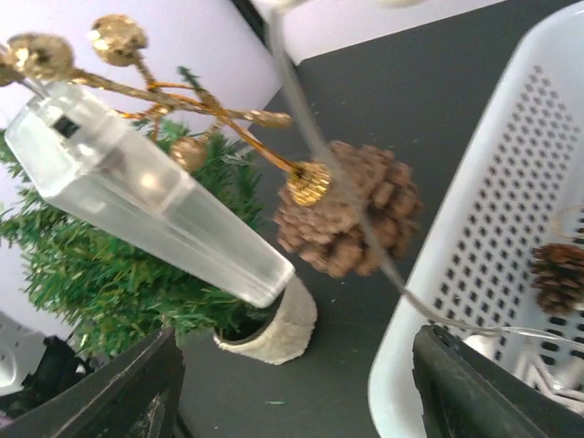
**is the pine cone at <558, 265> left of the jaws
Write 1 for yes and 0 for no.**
0

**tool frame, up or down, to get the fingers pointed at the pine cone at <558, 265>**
down

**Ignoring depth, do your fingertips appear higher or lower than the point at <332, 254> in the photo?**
lower

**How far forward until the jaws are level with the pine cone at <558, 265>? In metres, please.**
0.127

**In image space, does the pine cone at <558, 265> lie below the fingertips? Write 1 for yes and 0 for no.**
0

